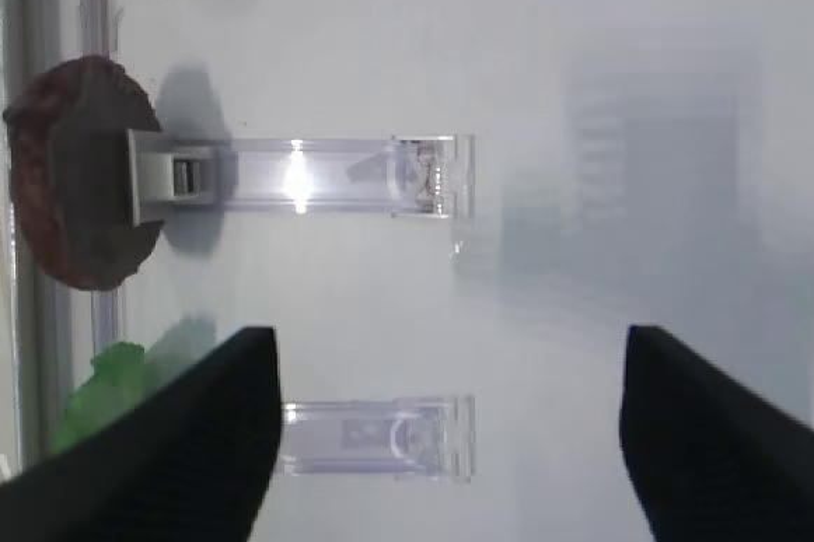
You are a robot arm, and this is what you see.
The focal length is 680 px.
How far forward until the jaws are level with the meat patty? 0.125 m
